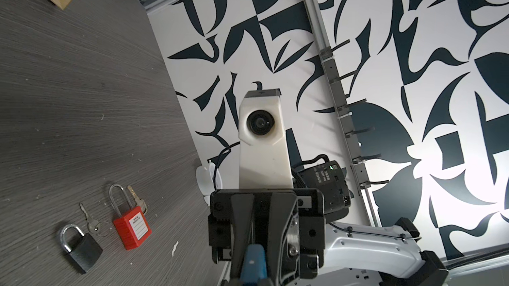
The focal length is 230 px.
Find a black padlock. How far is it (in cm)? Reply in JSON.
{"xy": [85, 252], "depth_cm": 25.2}
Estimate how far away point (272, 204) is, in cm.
16.3
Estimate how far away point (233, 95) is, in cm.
71.4
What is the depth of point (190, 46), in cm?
70.6
